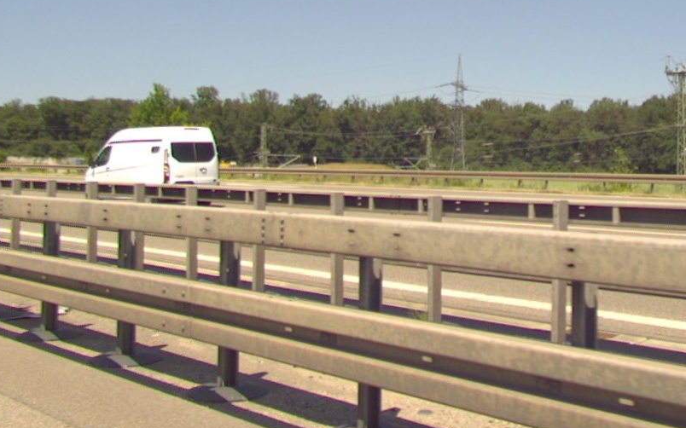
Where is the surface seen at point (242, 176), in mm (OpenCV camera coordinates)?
(-2563, -982, 23098)

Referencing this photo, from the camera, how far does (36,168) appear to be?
7719 cm

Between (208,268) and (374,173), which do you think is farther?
(374,173)

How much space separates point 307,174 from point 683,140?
2709 centimetres

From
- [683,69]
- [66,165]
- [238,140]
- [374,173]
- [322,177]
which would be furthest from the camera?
[66,165]

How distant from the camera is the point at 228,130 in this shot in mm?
23081

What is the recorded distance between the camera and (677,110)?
54234 mm

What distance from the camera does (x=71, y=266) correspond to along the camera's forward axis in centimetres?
1322

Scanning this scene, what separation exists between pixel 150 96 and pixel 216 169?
43.3m

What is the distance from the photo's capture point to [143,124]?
210 feet

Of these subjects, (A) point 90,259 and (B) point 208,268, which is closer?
(B) point 208,268

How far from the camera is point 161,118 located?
6389cm

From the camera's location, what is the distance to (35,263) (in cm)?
1329

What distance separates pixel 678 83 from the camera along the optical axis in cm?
5431

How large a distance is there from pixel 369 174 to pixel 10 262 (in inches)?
1044

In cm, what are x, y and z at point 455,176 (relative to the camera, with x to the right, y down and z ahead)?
(476, -154, 3551)

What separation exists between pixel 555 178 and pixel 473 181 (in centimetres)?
415

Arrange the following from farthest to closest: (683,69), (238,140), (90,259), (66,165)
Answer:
1. (66,165)
2. (683,69)
3. (238,140)
4. (90,259)

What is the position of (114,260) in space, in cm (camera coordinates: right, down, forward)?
(-348, 66, 1402)

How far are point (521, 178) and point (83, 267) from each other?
22884 millimetres

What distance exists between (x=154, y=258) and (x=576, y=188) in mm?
20995

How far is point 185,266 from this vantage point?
42.7ft

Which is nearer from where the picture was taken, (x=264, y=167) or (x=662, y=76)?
(x=264, y=167)
